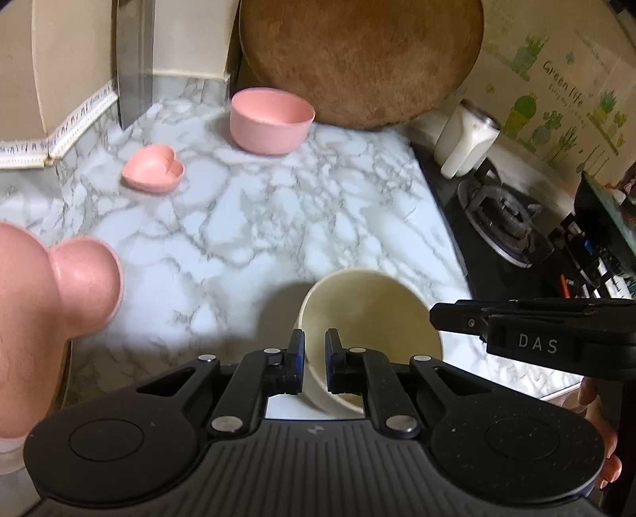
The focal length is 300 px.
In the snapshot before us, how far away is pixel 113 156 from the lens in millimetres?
297

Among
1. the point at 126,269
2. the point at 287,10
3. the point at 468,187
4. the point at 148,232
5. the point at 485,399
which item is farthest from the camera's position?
the point at 468,187

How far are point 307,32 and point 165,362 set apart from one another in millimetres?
436

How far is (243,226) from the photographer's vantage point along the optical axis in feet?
0.97

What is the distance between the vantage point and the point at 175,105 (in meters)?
0.40

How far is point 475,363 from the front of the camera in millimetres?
282

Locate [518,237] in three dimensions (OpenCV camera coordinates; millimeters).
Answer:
(355, -48, 429)

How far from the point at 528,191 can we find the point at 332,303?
0.80 metres

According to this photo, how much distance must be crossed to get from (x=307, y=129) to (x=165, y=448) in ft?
1.27

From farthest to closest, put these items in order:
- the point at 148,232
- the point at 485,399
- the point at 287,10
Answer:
the point at 287,10 > the point at 148,232 > the point at 485,399

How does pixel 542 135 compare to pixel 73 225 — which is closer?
pixel 73 225

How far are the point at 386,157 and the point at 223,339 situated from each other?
40.1 centimetres

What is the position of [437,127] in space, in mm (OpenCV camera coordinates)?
(288, -322, 606)

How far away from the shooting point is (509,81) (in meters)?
0.48

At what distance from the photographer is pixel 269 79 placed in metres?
0.39

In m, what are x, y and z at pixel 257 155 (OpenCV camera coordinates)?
(-0.076, -0.145, 0.371)

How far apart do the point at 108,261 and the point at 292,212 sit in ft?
0.67

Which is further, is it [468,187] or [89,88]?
[468,187]

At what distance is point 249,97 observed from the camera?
1.203ft

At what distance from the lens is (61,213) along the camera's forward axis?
23.0 cm

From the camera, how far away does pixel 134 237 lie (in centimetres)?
24.7

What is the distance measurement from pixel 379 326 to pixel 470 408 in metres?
0.17

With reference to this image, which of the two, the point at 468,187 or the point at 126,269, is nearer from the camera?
the point at 126,269
